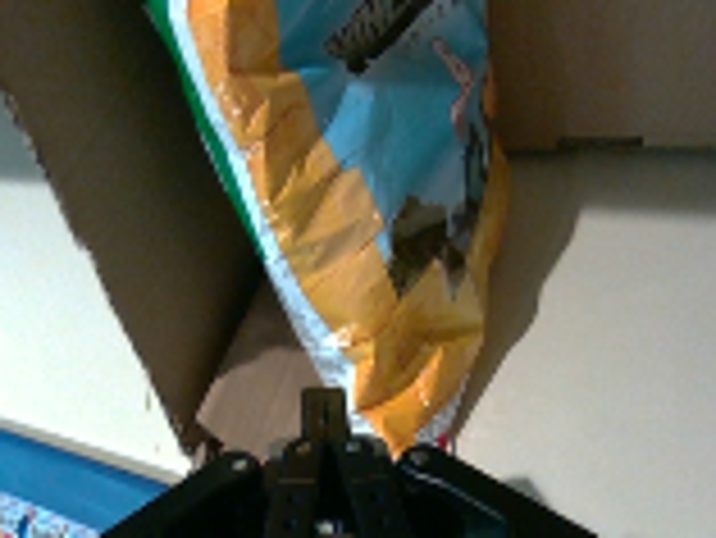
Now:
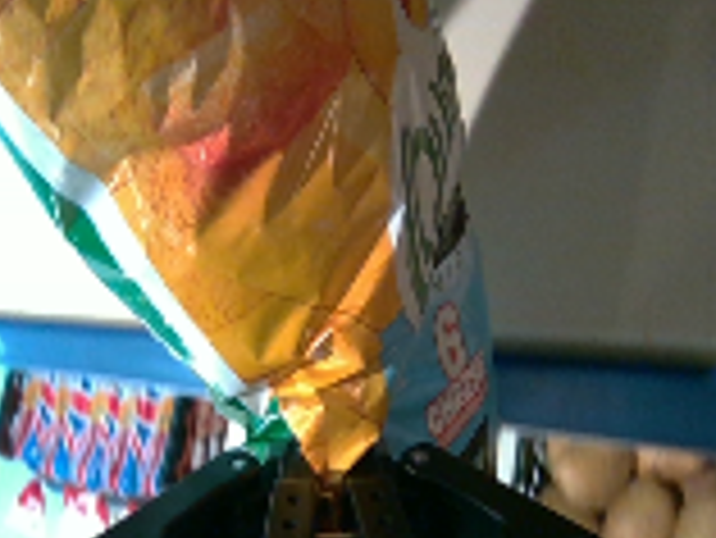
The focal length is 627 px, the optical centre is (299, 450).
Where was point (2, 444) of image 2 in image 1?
out of view
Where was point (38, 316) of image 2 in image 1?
out of view
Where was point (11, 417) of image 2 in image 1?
out of view
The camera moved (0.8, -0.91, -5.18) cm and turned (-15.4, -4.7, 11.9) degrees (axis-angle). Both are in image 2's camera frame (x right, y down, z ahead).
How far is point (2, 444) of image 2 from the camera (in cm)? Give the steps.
Match in image 1: out of view, so can't triangulate
Estimated depth ≈ 145.1 cm
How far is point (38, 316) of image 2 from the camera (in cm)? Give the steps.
Match in image 1: out of view, so can't triangulate
Estimated depth ≈ 44.3 cm
